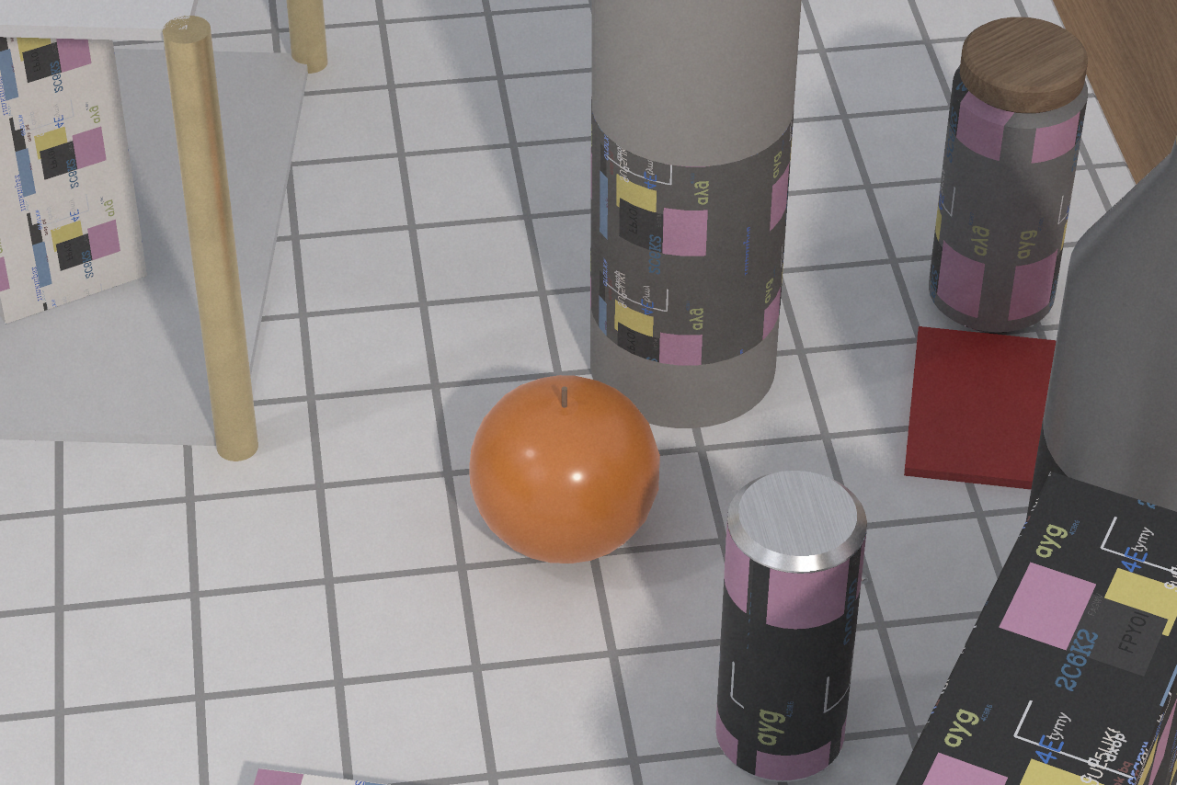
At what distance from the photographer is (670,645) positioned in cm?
115.4

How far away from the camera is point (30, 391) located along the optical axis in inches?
49.53

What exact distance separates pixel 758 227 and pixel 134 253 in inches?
12.49

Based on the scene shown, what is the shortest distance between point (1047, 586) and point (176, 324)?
55.5 centimetres

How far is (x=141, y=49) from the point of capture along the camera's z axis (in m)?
1.460

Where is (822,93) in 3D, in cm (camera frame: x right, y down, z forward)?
(12.4, -15.9, 143.4)

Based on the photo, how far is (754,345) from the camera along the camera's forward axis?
1.230 m

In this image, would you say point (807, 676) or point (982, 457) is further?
point (982, 457)

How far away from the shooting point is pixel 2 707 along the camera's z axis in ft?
3.703

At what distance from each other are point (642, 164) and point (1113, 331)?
0.874 ft

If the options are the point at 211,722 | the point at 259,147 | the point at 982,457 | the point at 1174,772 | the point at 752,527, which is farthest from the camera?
the point at 259,147

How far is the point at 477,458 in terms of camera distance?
116.0 centimetres

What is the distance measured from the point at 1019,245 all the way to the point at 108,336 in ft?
1.412

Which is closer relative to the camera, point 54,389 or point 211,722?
point 211,722

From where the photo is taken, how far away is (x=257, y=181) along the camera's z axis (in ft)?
4.493

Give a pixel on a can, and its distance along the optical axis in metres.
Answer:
(788,623), 1.030 metres

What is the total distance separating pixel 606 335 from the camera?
1.236 m

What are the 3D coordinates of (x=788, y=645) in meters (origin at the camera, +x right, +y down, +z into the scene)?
(0.077, 0.097, 1.039)
